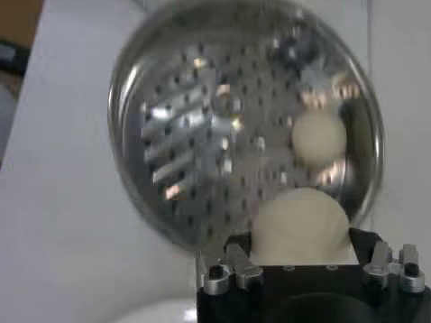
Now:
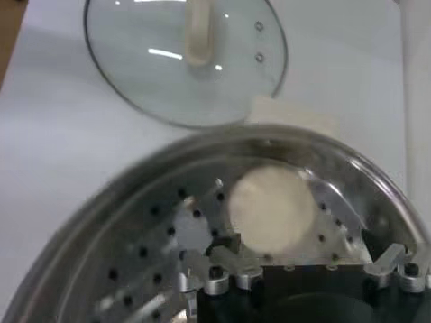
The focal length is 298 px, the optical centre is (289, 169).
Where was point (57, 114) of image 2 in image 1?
[90, 15]
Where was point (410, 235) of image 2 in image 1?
[358, 83]
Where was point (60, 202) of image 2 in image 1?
[96, 82]
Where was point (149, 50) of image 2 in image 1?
out of view
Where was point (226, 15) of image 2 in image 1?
out of view
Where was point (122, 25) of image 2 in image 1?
out of view
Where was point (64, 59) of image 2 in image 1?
out of view
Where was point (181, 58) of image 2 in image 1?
out of view
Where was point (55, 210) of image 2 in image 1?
[92, 87]
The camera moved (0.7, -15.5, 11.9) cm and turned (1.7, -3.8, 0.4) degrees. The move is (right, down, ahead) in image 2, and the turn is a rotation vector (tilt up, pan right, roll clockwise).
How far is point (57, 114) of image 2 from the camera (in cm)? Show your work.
Same point in image 1: (90, 15)
Lens distortion: small
Without the rotation = (90, 15) rotated by (-1.7, 3.8, -0.4) degrees = (119, 33)
Shift in y = 33 − 114 = -81 px
Pixels from centre = 33 − 169 = -136 px
Depth = (focal length × move down − pixels from centre × move ahead) ÷ shift = (298 × (-15.5) − (-136) × 11.9) ÷ (-81) = (-4619 − (-1618.4)) ÷ (-81) = -3000.6 ÷ (-81) = 37.0 cm
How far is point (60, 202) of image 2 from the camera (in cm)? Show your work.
Same point in image 1: (96, 82)
Lens distortion: small
Without the rotation = (96, 82) rotated by (-1.7, 3.8, -0.4) degrees = (124, 96)
Shift in y = 96 − 202 = -106 px
Pixels from centre = 96 − 169 = -73 px
Depth = (focal length × move down − pixels from centre × move ahead) ÷ shift = (298 × (-15.5) − (-73) × 11.9) ÷ (-106) = (-4619 − (-868.7)) ÷ (-106) = -3750.3 ÷ (-106) = 35.4 cm
